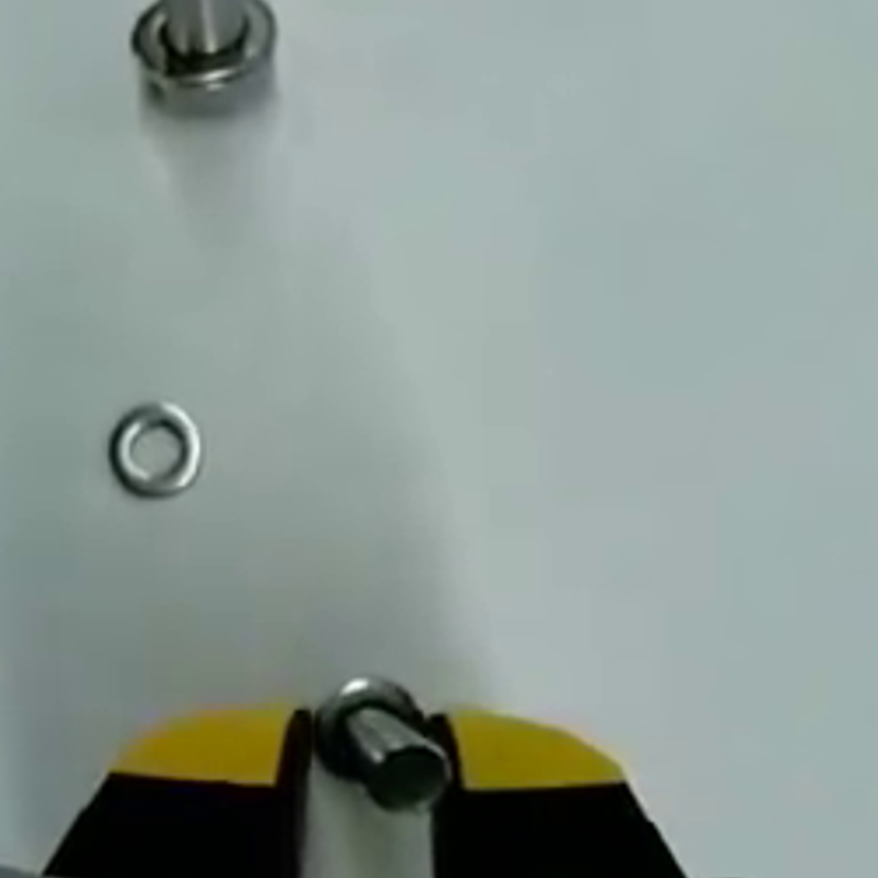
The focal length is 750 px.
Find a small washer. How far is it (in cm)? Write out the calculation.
Location: (152, 418)
Endpoints: (155, 404), (155, 498)
Apparent size = 498 − 404 = 94 px
Physical size ≈ 1.9 cm
Distance = focal length × physical size ÷ apparent size = 750 × 1.9 ÷ 94 = 15.2 cm
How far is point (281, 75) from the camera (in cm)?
18.3
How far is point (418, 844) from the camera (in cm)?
12.4
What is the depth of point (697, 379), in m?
0.159
